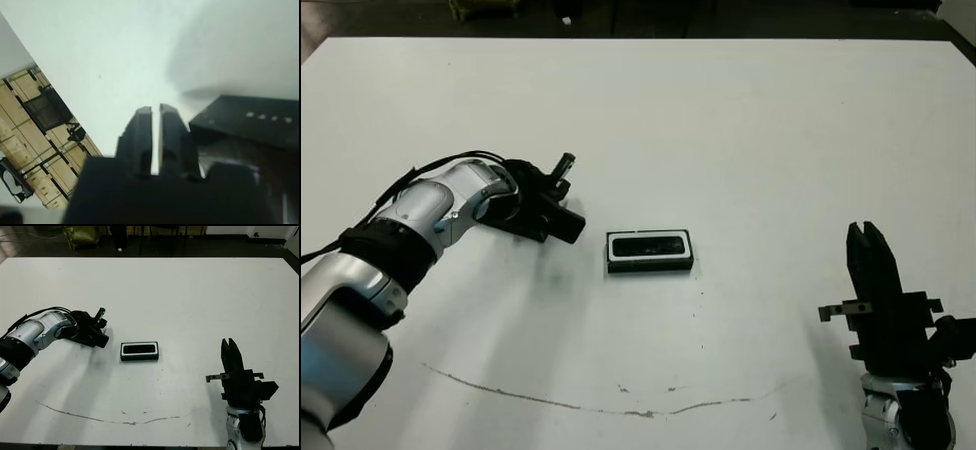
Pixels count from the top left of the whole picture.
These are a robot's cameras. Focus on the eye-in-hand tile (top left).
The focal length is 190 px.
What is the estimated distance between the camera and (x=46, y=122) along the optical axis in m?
2.13

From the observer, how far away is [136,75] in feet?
0.48

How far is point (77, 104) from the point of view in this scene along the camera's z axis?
39.9 centimetres

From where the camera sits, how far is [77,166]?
2.57 meters

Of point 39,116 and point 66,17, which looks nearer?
point 66,17

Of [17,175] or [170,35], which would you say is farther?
[17,175]

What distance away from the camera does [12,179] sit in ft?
6.93

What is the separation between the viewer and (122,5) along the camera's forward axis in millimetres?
114

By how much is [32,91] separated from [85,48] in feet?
8.13

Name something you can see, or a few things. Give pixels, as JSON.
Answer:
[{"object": "lid", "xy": [281, 127]}]

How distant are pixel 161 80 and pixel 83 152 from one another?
272.6 cm

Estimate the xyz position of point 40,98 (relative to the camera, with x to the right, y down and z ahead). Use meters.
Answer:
(-1.189, -0.142, 2.129)

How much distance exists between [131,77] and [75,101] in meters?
0.28

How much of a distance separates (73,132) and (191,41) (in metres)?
2.21

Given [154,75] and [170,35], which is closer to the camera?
[170,35]

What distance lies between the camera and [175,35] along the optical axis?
0.319ft

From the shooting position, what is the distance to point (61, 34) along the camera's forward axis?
232 millimetres

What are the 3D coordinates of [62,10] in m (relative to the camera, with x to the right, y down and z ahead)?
(-0.082, -0.096, 0.189)
